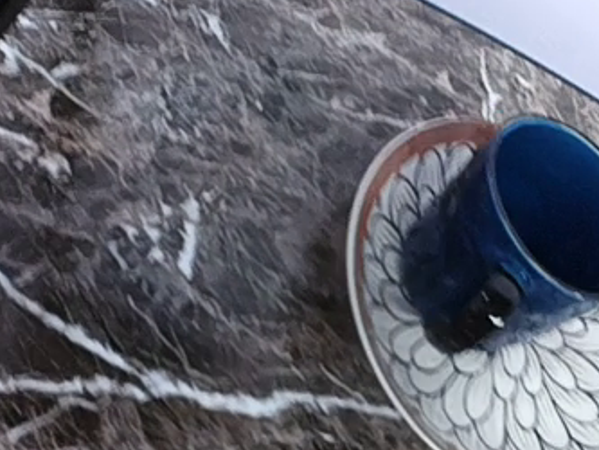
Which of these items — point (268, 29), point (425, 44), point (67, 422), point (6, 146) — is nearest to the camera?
point (67, 422)

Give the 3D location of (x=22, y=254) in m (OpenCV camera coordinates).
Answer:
(-0.118, 0.012, 0.245)

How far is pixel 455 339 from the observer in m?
0.225

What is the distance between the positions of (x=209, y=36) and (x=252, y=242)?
0.128 metres

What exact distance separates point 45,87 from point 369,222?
0.565 feet

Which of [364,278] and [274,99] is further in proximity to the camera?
[274,99]

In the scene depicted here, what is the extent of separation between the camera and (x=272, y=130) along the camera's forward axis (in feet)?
1.059

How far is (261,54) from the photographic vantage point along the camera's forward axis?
346mm

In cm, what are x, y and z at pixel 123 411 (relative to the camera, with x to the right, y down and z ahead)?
(-7.1, 7.3, 23.2)

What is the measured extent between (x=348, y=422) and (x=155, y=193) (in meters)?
0.135

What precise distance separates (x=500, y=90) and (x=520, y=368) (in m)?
0.207

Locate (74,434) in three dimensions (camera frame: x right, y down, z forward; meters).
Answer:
(-0.088, 0.081, 0.220)

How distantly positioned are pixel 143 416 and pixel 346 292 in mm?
113

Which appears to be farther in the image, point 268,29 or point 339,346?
point 268,29

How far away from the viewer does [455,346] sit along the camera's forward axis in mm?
227

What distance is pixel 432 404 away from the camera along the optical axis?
266 millimetres

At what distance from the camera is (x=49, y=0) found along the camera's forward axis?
309 millimetres

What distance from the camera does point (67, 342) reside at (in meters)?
0.236

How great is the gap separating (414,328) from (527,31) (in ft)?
0.988

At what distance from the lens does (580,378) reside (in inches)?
12.14

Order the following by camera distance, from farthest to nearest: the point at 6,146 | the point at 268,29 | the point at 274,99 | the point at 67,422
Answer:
the point at 268,29 → the point at 274,99 → the point at 6,146 → the point at 67,422

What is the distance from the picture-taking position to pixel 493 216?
0.224 metres

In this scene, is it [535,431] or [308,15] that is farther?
[308,15]
